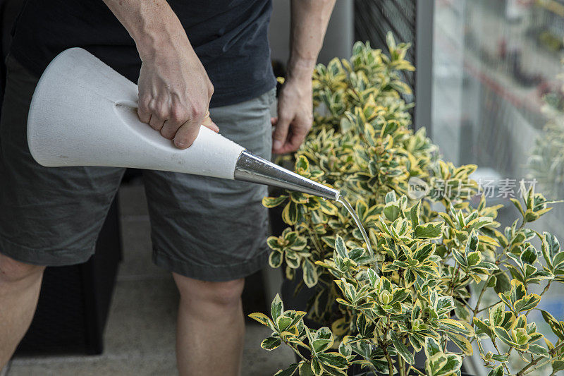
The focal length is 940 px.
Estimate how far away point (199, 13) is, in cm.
154.0
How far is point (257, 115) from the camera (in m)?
1.658
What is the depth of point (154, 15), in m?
1.371
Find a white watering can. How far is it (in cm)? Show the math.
Position in the image: (118, 135)
Edges: (34, 99), (336, 198)
Size in pixels = √((336 − 34)² + (198 − 99)²) = 318 px
Actual size ≈ 48.2 cm
Depth = focal length × actual size / size in pixels = 940 × 48.2 / 318 = 142.5 cm
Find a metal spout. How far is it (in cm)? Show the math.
Position in the image: (277, 177)
Edges: (236, 164), (338, 195)
Size in pixels = √((338 − 236)² + (195 − 164)²) = 107 px
Actual size ≈ 15.9 cm
Depth = focal length × actual size / size in pixels = 940 × 15.9 / 107 = 139.7 cm
